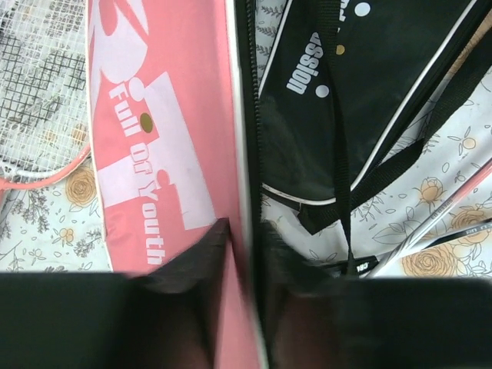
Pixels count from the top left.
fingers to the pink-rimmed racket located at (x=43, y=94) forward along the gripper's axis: 20.4 cm
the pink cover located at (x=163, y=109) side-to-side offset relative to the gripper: 4.4 cm left
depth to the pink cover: 16.3 cm
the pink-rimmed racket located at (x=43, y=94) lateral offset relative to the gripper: 22.2 cm left
